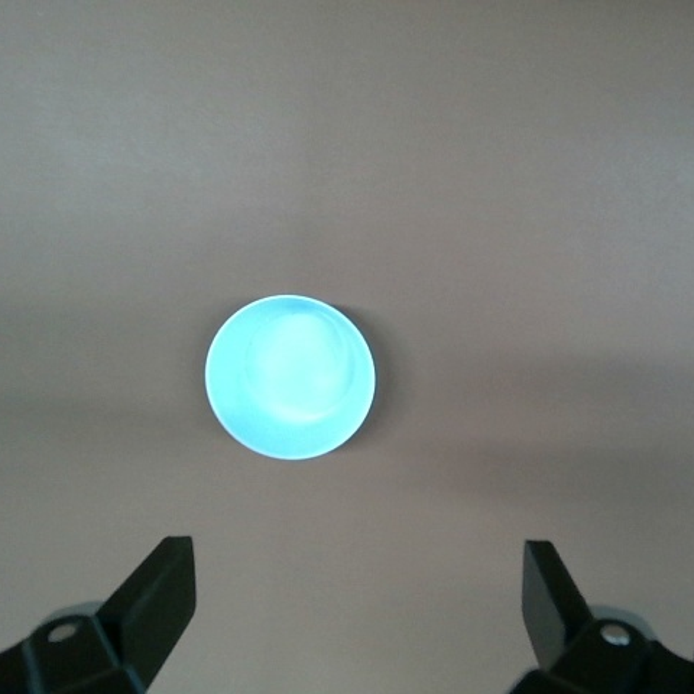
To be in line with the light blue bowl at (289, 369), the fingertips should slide 74 mm to the left.
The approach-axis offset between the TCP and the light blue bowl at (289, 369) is 278 mm.
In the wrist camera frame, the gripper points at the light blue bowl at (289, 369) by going up.
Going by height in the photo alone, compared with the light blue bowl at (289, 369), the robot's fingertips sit lower.
